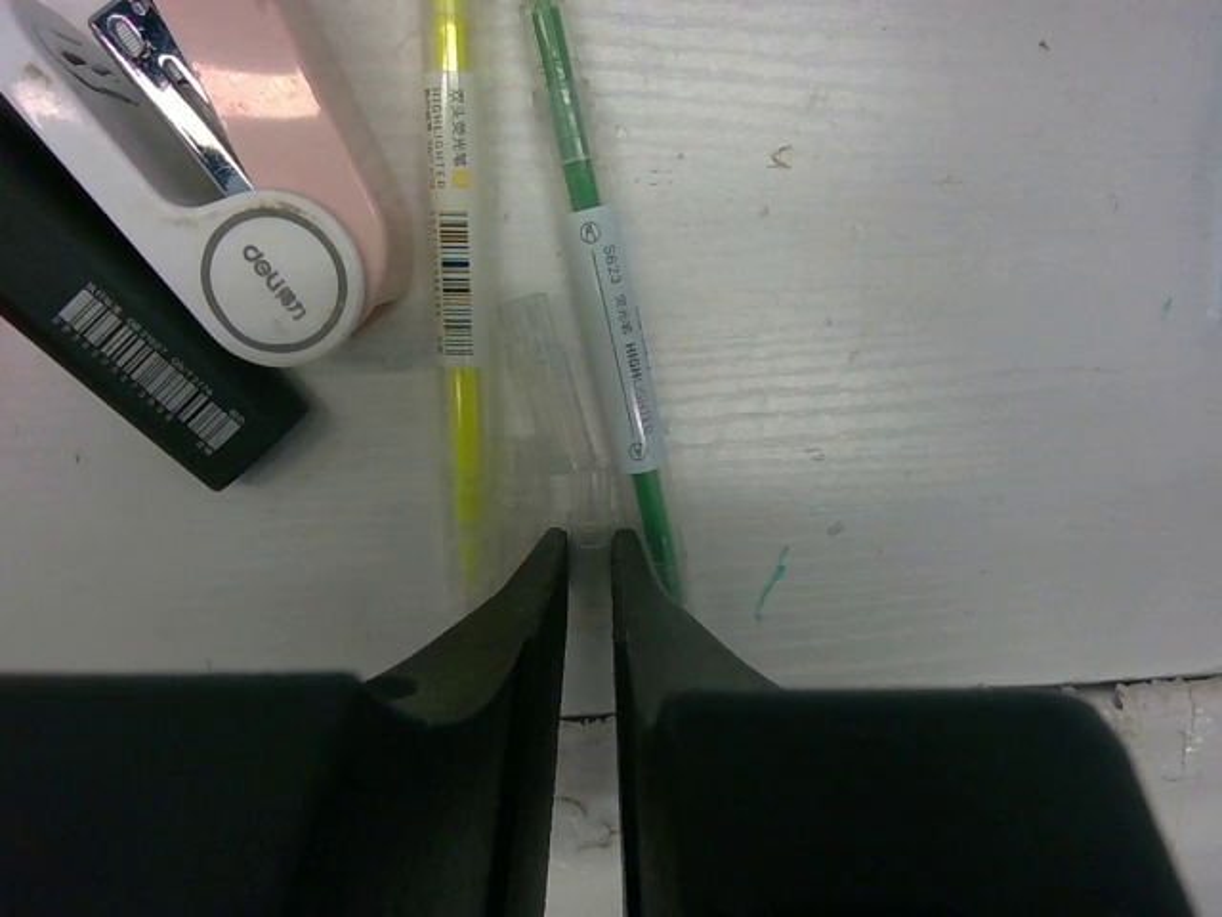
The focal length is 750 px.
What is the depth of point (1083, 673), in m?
0.168
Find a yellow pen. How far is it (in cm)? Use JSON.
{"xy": [451, 125], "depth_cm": 12.4}
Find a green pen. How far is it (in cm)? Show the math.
Pixel: (608, 310)
Opposite edges: (577, 306), (634, 294)
Apparent size = √((634 - 577)² + (306 - 294)²) = 58 px
Physical size ≈ 1.1 cm
Distance = focal length · physical size / apparent size = 750 · 1.1 / 58 = 14.2 cm
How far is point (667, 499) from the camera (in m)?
0.150
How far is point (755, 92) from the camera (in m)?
0.131
